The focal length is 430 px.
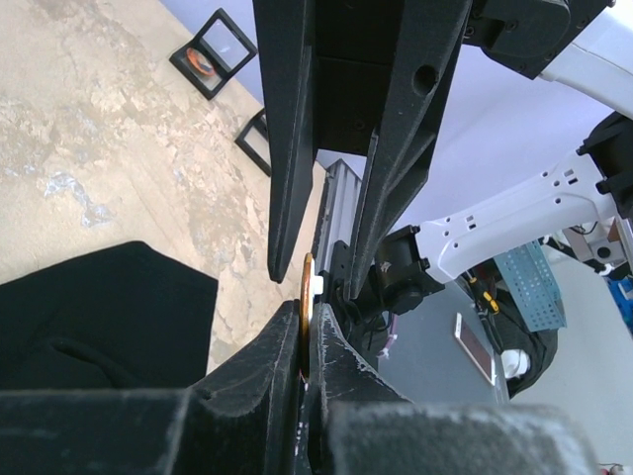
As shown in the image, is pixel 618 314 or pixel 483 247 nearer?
pixel 483 247

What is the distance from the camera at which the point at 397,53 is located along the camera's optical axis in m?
0.140

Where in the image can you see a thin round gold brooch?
(306, 282)

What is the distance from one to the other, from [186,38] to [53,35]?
20.2 cm

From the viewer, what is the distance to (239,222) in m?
0.515

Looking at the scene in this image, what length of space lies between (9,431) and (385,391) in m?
0.056

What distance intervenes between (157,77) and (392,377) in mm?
500

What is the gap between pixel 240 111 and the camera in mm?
621

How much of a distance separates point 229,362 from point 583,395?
2713mm

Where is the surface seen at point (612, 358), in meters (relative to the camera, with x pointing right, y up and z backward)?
(1.631, -0.667, -2.275)

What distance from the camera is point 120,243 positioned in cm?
37.5

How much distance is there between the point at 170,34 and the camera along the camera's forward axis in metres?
0.571

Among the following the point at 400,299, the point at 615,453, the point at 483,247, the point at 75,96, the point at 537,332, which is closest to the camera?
the point at 75,96

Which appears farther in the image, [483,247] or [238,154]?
[238,154]

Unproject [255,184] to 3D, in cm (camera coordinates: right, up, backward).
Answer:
(-8.1, 7.0, -57.2)

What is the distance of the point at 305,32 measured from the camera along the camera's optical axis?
14.6 centimetres

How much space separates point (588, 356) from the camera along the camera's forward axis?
2.342m

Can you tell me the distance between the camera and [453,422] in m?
0.032
